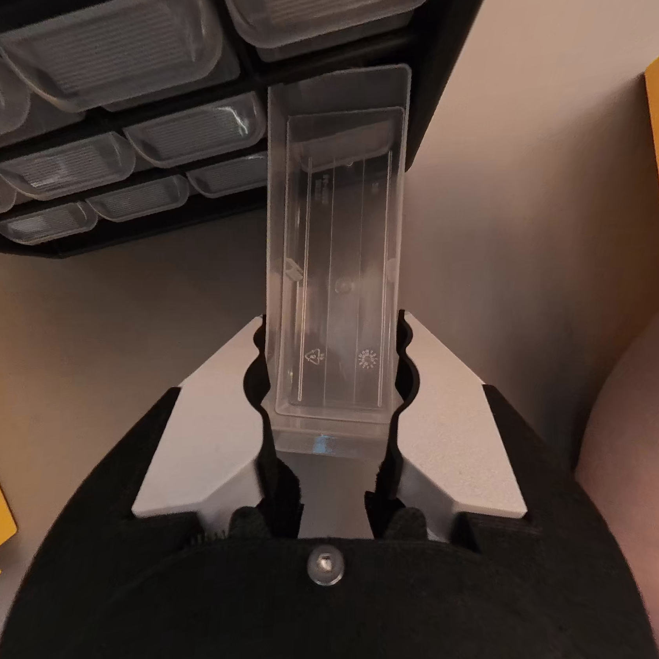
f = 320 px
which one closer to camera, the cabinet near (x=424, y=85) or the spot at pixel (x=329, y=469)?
the cabinet near (x=424, y=85)
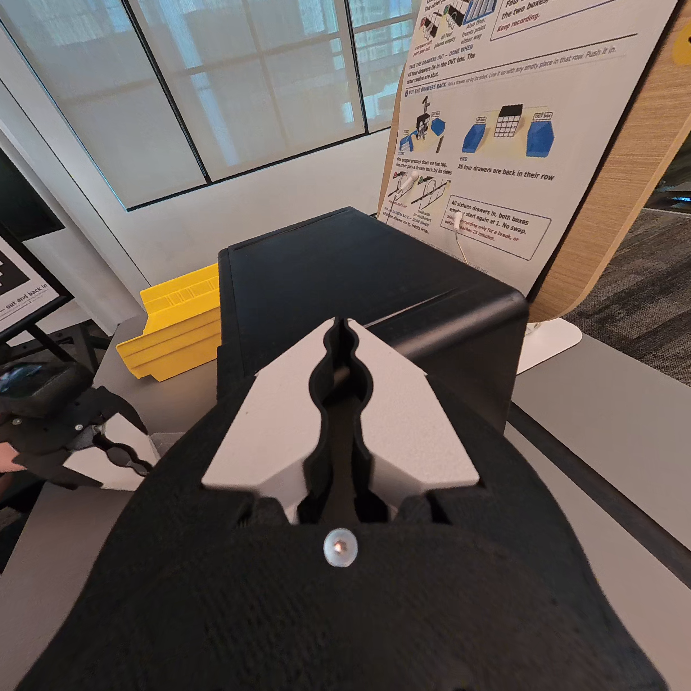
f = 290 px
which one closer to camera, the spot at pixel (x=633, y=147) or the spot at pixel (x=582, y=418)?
the spot at pixel (x=633, y=147)
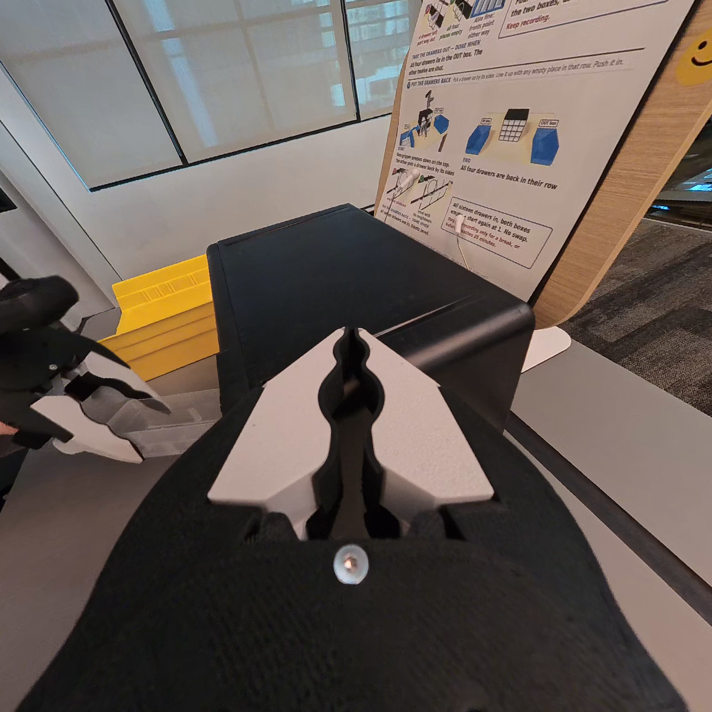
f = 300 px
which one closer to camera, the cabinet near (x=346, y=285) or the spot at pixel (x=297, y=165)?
the cabinet near (x=346, y=285)
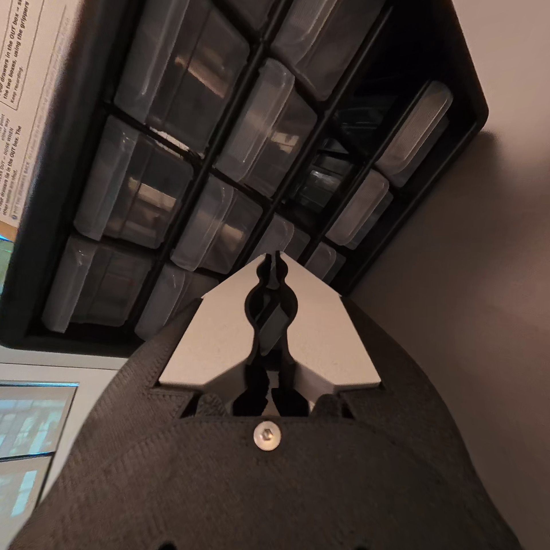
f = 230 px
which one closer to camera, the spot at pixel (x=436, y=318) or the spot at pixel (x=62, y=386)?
the spot at pixel (x=436, y=318)
